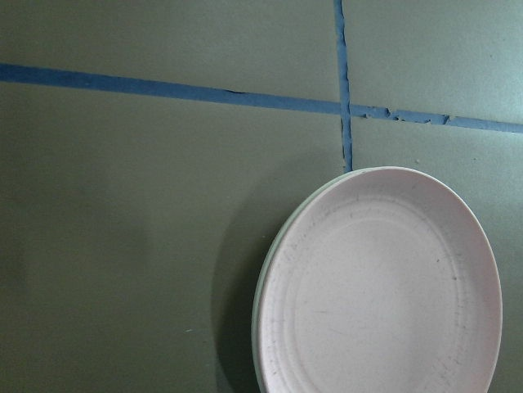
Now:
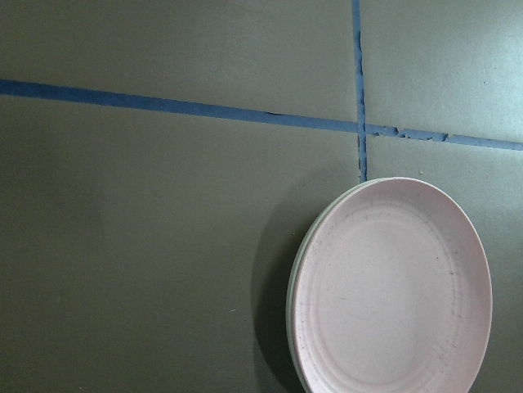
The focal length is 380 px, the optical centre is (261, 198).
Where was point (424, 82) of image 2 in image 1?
[420, 55]
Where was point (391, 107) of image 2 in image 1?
[381, 84]
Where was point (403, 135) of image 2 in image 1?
[396, 117]
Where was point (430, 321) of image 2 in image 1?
[429, 334]
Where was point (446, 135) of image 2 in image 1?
[447, 117]
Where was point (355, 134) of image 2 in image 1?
[338, 117]
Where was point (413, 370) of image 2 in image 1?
out of view
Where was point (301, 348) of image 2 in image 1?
[272, 374]
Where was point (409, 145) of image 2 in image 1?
[404, 129]
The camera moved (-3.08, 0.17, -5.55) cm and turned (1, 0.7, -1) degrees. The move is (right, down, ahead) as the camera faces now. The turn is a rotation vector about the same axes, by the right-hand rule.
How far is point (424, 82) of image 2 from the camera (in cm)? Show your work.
In image 1: (420, 55)
Lens distortion: small
Corrected for the turn = (420, 55) rotated by (-1, -0.7, 1) degrees = (416, 66)
Parallax in y = 66 − 82 = -16 px
Pixels from centre = 66 − 198 = -132 px
Depth = (focal length × move down − pixels from centre × move ahead) / parallax = (380 × 0.17 − (-132) × (-5.55)) / (-16) = (64.6 − 732.6) / (-16) = -668 / (-16) = 41.8 cm
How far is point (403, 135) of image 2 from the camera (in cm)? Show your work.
In image 1: (396, 117)
Lens distortion: small
Corrected for the turn = (396, 117) rotated by (-1, -0.7, 1) degrees = (392, 127)
Parallax in x = 392 − 403 = -11 px
Pixels from centre = 392 − 261 = 131 px
Depth = (focal length × move right − pixels from centre × move ahead) / parallax = (380 × (-3.08) − 131 × (-5.55)) / (-11) = (-1170.4 − (-727.05)) / (-11) = -443.35 / (-11) = 40.3 cm
